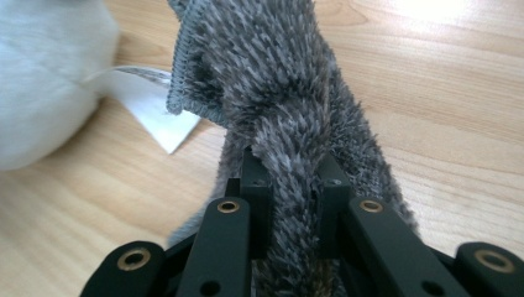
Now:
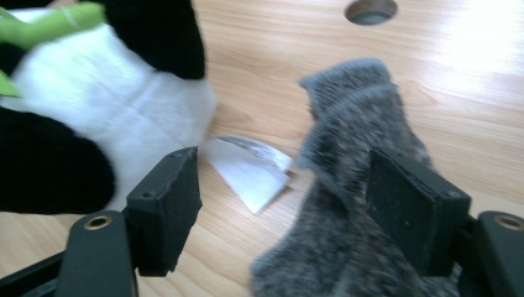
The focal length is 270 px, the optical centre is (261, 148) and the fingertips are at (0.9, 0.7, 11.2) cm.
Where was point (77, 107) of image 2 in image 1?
out of view
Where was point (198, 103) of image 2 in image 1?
[84, 27]
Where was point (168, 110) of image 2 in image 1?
[35, 34]
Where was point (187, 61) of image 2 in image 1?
out of view
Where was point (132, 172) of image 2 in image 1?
[0, 116]
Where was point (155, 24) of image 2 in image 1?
out of view
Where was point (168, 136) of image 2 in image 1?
[42, 68]
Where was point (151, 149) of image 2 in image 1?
[18, 84]
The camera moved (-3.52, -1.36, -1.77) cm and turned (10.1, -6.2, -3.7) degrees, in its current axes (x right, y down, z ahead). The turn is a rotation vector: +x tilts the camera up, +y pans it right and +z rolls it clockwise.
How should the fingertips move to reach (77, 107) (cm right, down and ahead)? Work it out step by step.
Match in image 1: out of view, so can't triangulate
Depth by eye ≈ 14.2 cm
Right of the camera = (x - centre x) × depth / focal length = (77 - 261) × 14.2 / 270 = -9.7 cm
Down from the camera = (y - centre y) × depth / focal length = (107 - 148) × 14.2 / 270 = -2.2 cm
Offset = (right, down, depth) - fingertips = (-9.7, -2.2, 14.2) - (0.9, 0.7, 11.2) = (-10.6, -2.9, 3.0) cm
If I closed now, would that point be between the fingertips? no
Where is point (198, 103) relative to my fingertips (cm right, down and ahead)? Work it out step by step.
Match in image 1: (84, 27)
Lens distortion: small
Corrected for the turn = (84, 27) rotated by (-10.1, 6.2, 3.7) degrees = (138, 77)
Parallax in x = 138 - 198 = -60 px
Pixels from centre = 138 - 261 = -123 px
Depth = (focal length × move right - pixels from centre × move ahead) / parallax = (270 × (-3.52) - (-123) × (-1.77)) / (-60) = (-950.4 - 217.71) / (-60) = -1168.11 / (-60) = 19.5 cm
Right of the camera = (x - centre x) × depth / focal length = (198 - 261) × 19.5 / 270 = -4.5 cm
Down from the camera = (y - centre y) × depth / focal length = (103 - 148) × 19.5 / 270 = -3.2 cm
Offset = (right, down, depth) - fingertips = (-4.5, -3.2, 19.5) - (0.9, 0.7, 11.2) = (-5.4, -3.9, 8.3) cm
If I closed now, would that point be between the fingertips? no
